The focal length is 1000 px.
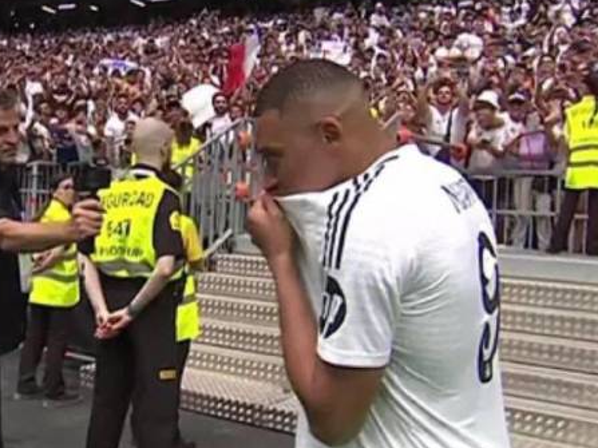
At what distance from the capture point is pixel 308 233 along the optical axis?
1.96 m

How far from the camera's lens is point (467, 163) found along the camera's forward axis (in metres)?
8.81

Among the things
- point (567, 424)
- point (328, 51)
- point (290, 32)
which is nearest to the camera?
point (567, 424)

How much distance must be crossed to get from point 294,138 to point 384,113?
6885mm

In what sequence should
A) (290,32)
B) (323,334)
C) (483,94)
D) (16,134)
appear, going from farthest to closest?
1. (290,32)
2. (483,94)
3. (16,134)
4. (323,334)

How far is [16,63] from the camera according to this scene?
25025mm

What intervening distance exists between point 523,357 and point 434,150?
256 cm

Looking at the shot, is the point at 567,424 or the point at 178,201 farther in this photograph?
the point at 567,424

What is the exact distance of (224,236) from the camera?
9.42 meters

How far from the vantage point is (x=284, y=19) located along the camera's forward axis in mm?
24892

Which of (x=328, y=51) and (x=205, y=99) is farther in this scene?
(x=328, y=51)

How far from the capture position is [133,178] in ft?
17.0

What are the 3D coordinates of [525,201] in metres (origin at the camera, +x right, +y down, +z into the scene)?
(1.91, -0.19, 8.76)

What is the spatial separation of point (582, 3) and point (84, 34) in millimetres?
17198

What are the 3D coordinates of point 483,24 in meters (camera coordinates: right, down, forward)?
(2.95, -3.21, 16.46)

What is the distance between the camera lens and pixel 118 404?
4927 millimetres

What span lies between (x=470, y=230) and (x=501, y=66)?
1019cm

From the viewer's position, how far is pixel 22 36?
31886 mm

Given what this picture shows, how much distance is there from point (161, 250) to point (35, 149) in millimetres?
7082

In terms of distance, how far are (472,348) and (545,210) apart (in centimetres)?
691

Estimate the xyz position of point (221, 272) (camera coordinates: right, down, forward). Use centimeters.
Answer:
(-71, 44, 908)

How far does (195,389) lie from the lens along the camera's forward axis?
289 inches

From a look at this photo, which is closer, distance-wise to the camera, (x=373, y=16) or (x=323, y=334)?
(x=323, y=334)
